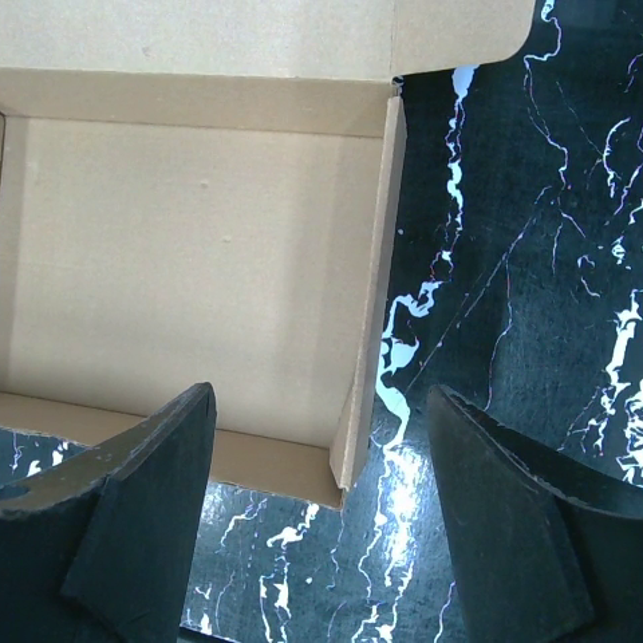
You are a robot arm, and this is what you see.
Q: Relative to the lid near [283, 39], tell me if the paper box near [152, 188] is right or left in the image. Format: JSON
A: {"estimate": "left"}
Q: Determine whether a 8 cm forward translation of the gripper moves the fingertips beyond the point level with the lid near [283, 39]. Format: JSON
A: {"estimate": false}
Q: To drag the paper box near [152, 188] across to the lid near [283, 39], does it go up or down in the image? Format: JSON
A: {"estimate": "up"}
